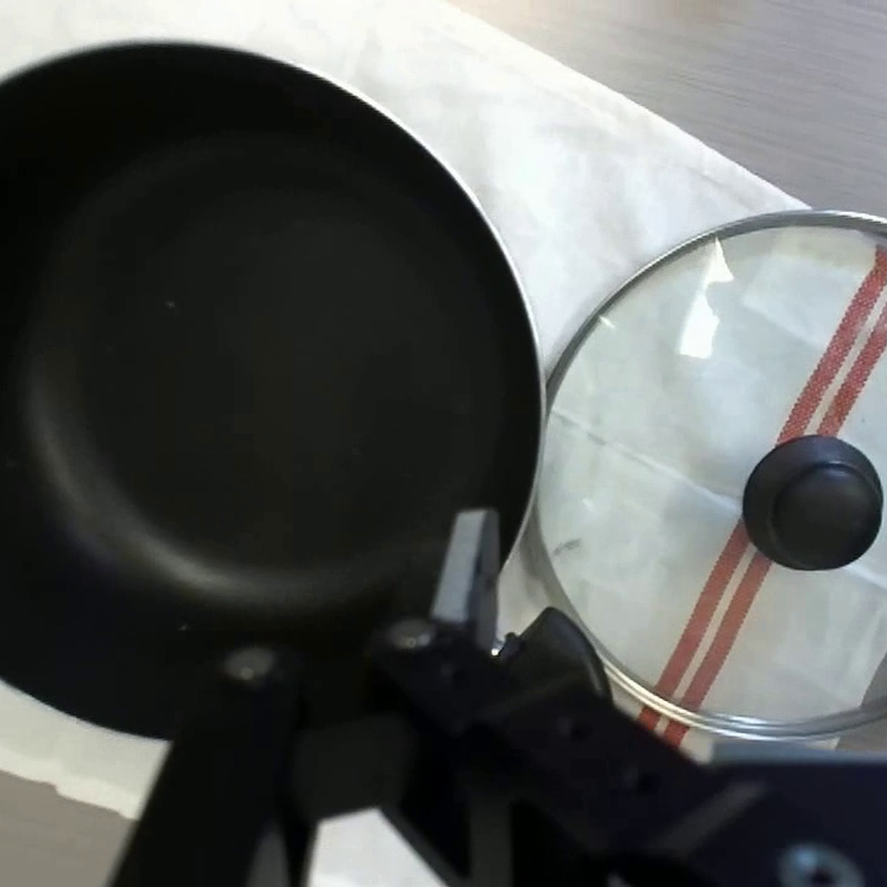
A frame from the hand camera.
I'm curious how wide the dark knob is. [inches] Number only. 2.2
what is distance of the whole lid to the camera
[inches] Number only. 16.4
